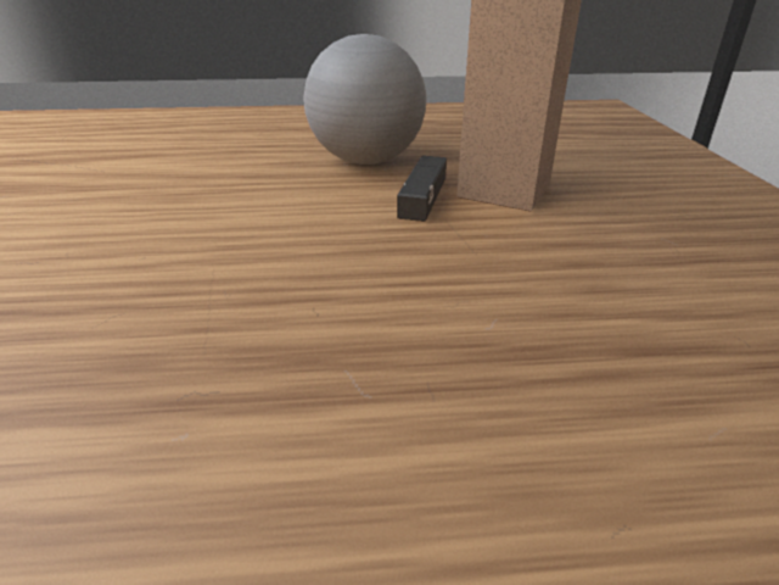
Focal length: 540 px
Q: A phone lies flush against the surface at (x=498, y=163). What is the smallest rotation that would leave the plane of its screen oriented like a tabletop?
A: 90°
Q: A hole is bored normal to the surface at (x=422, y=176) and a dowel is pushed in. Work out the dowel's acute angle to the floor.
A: 90°
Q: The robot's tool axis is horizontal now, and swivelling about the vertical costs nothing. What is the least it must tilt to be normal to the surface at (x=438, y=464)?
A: 90°
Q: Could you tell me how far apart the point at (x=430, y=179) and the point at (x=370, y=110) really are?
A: 1.9 inches
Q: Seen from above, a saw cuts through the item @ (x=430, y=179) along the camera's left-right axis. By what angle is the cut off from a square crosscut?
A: 14°
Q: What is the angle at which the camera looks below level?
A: 33°
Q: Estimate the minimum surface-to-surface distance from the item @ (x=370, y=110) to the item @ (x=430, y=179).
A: 0.5 inches
